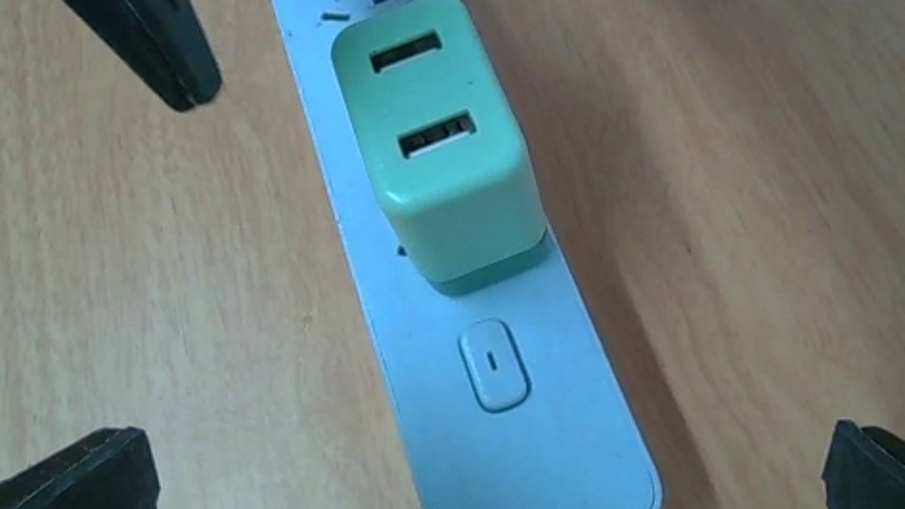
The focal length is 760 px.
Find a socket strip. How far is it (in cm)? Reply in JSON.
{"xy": [536, 485], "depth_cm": 13.9}
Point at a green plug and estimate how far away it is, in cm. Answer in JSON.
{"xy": [439, 136], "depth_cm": 12.4}
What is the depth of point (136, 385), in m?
0.19
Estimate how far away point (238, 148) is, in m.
0.21
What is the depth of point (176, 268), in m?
0.20
